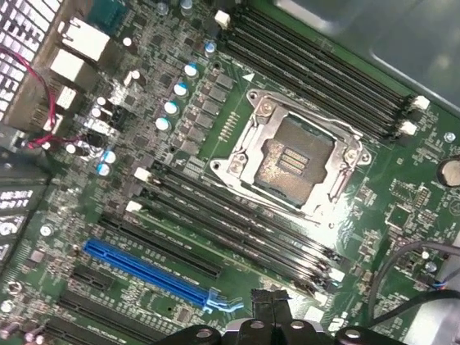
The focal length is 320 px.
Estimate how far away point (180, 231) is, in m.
0.227
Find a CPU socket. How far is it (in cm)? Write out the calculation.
Location: (293, 159)
Opposite edges: (241, 136), (346, 183)
Apparent span = sqrt((346 - 241)^2 + (183 - 136)^2) = 115 px
Real span: about 8.3 cm
Depth = focal length * real span / apparent span = 320 * 8.3 / 115 = 23.1 cm
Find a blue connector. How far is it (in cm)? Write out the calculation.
Location: (98, 249)
Opposite edges: (84, 245), (233, 310)
Apparent span = sqrt((233 - 84)^2 + (310 - 245)^2) = 163 px
Real span: about 10.9 cm
Depth = focal length * real span / apparent span = 320 * 10.9 / 163 = 21.4 cm
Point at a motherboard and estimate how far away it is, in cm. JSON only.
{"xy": [250, 157], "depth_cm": 22.4}
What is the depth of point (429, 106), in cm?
24.5
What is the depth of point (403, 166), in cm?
24.4
